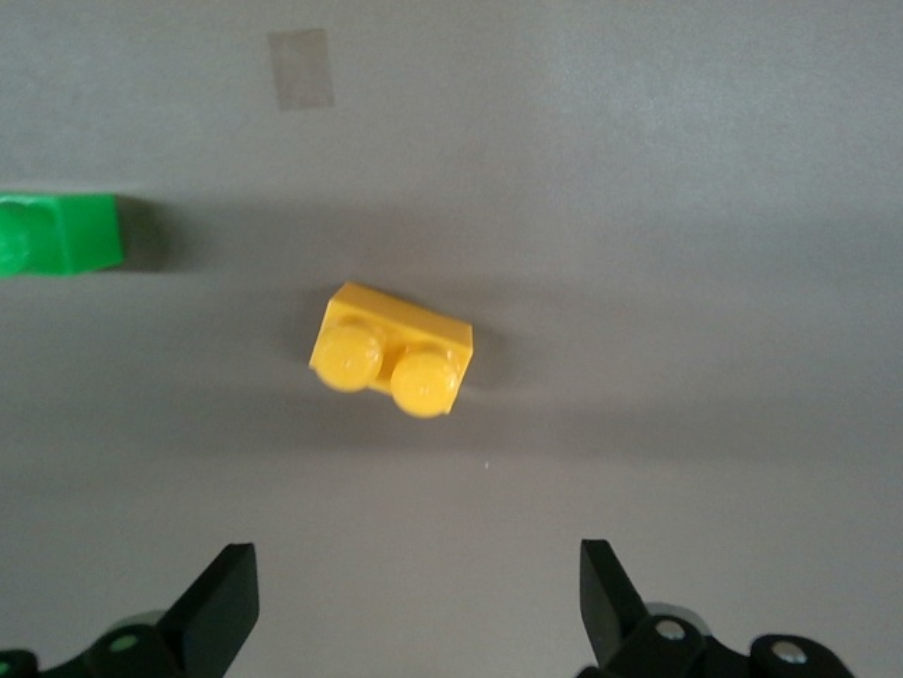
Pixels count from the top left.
Project the fingertip-to-yellow block at (384,345) vector onto the approach axis: how long is it (centimetres)? Just the number.
Answer: 6.1
L/R offset to the yellow block at (384,345) from the tips (centimetres)? Just the number. Positive means right.
Answer: -1.8
